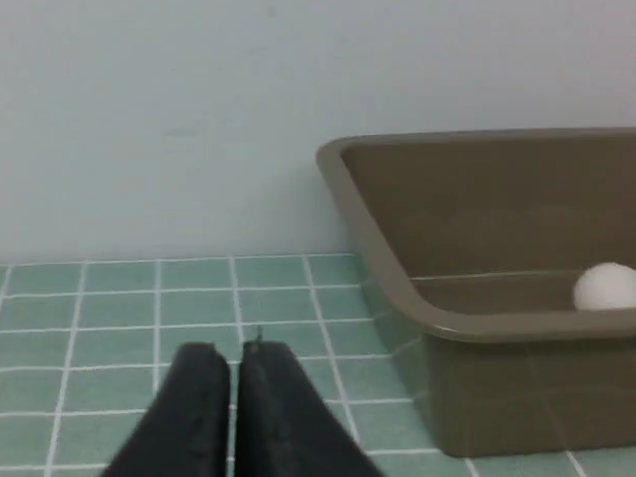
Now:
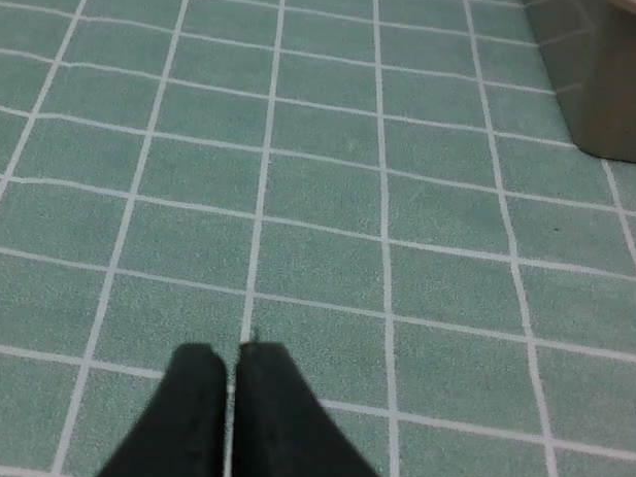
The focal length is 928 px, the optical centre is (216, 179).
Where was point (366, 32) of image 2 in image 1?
hidden
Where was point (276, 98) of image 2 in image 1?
hidden
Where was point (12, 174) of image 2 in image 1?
out of view
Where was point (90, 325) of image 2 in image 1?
out of view
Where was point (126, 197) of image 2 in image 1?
out of view
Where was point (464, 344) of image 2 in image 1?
out of view
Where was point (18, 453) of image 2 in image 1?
out of view
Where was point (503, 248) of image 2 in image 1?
out of view
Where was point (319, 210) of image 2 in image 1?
out of view
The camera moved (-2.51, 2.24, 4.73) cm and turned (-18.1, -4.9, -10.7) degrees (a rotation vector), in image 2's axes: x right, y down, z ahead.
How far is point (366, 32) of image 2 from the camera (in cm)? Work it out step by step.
In image 1: hidden, so can't triangulate
Depth by eye ≈ 46.4 cm
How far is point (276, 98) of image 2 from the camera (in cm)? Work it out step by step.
In image 1: hidden, so can't triangulate
Depth by eye ≈ 40.9 cm
